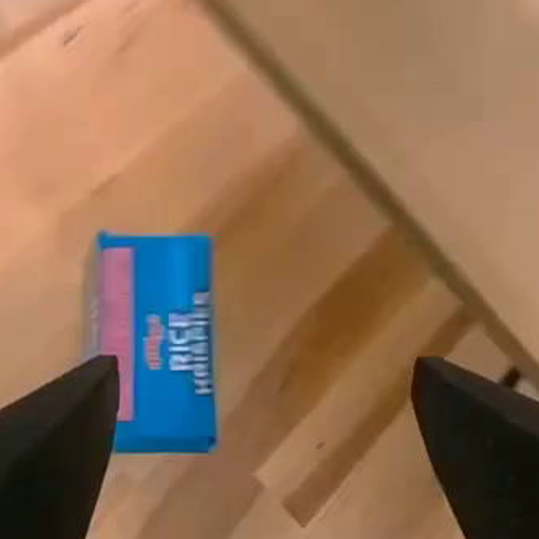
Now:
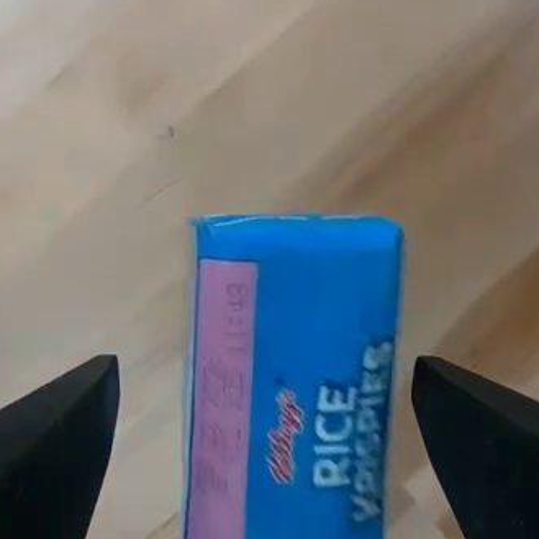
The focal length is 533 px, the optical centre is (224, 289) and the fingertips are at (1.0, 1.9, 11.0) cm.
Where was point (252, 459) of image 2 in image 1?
[136, 356]
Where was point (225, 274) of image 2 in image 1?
[116, 255]
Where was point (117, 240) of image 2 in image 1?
[22, 296]
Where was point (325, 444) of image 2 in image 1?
[175, 346]
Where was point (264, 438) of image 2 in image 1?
[142, 343]
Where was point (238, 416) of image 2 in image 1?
[127, 332]
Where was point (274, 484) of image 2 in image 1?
[150, 370]
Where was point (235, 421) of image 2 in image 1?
[125, 335]
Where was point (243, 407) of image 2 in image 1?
[129, 326]
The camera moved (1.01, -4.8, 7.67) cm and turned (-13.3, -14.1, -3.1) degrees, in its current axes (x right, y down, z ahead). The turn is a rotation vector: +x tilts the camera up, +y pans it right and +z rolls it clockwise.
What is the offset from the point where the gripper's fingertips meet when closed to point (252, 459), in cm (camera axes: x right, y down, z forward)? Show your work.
Same point in image 1: (136, 356)
Lens distortion: small
With the camera's turn undone = (136, 356) rotated by (13.3, 14.1, 3.1) degrees = (269, 230)
Shift in y = 230 − 459 = -229 px
Pixels from centre = 230 − 289 = -59 px
Depth = (focal length × move down − pixels from centre × move ahead) ÷ shift = (533 × (-4.8) − (-59) × 7.67) ÷ (-229) = (-2558.4 − (-452.53)) ÷ (-229) = -2105.87 ÷ (-229) = 9.2 cm
Right of the camera = (x − centre x) × depth ÷ focal length = (252 − 224) × 9.2 ÷ 533 = 0.5 cm
Down from the camera = (y − centre y) × depth ÷ focal length = (459 − 289) × 9.2 ÷ 533 = 2.9 cm
From the fingertips = (right, down, depth) − fingertips = (0.5, 2.9, 9.2) − (1.0, 1.9, 11.0) = (-0.5, 1.0, -1.8) cm
Between the fingers? yes
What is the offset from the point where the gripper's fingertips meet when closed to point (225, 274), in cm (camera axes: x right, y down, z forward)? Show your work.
Same point in image 1: (116, 255)
Lens distortion: small
With the camera's turn undone = (116, 255) rotated by (13.3, 14.1, 3.1) degrees = (253, 125)
Shift in y = 125 − 274 = -149 px
Pixels from centre = 125 − 289 = -164 px
Depth = (focal length × move down − pixels from centre × move ahead) ÷ shift = (533 × (-4.8) − (-164) × 7.67) ÷ (-149) = (-2558.4 − (-1257.88)) ÷ (-149) = -1300.52 ÷ (-149) = 8.7 cm
Right of the camera = (x − centre x) × depth ÷ focal length = (225 − 224) × 8.7 ÷ 533 = 0.0 cm
Down from the camera = (y − centre y) × depth ÷ focal length = (274 − 289) × 8.7 ÷ 533 = -0.2 cm
From the fingertips = (right, down, depth) − fingertips = (0.0, -0.2, 8.7) − (1.0, 1.9, 11.0) = (-1.0, -2.1, -2.3) cm
Between the fingers? no
